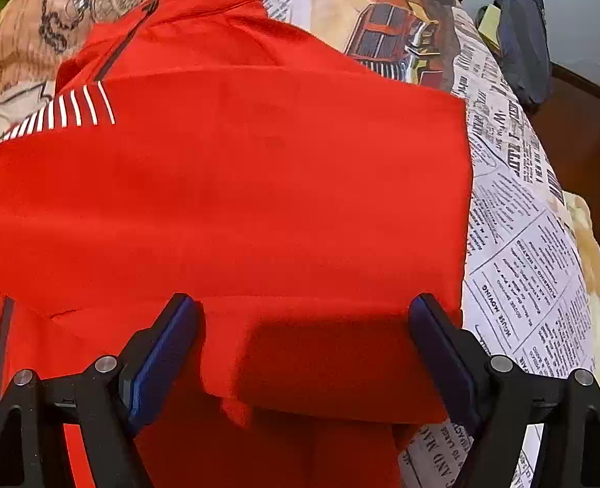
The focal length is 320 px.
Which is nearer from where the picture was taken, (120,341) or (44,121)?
(120,341)

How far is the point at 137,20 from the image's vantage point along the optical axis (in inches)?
8.42

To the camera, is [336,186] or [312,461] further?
[336,186]

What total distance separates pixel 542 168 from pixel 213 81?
0.772ft

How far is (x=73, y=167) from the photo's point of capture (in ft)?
0.459

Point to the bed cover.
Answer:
(516, 237)

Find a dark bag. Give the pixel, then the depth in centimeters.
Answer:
[522,41], 73.2 centimeters

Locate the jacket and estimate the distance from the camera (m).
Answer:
(233,185), 0.141 m

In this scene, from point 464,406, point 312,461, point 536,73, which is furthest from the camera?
point 536,73

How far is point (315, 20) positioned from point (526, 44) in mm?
1034

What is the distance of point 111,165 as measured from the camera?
141mm

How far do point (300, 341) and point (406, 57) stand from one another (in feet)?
0.877

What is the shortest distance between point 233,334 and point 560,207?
216 millimetres

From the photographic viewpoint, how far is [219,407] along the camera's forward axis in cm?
10.2

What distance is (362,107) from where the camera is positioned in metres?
0.154

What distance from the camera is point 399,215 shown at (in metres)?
0.135

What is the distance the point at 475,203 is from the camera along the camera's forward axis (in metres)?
0.156

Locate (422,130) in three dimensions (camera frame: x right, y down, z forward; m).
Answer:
(0.065, -0.059, 0.151)

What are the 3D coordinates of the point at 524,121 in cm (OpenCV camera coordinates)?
(19.7, -10.2, 21.0)

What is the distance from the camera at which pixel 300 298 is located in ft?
0.388
